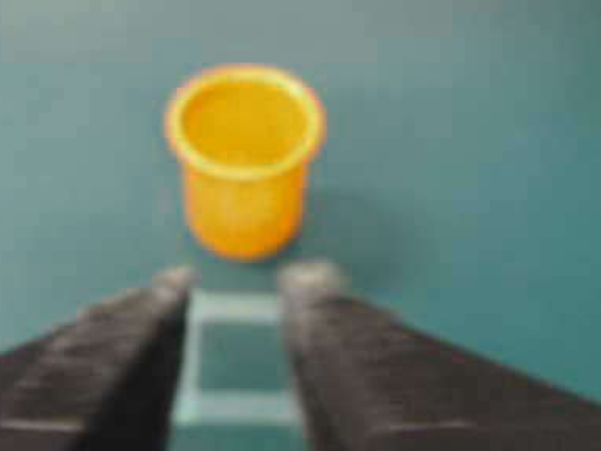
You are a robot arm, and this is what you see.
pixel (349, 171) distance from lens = 47.7 cm
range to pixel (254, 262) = 44.0 cm
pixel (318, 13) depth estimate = 55.5 cm
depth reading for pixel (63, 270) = 42.8 cm
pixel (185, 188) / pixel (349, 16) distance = 15.5 cm
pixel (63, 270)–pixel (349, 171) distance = 14.0 cm
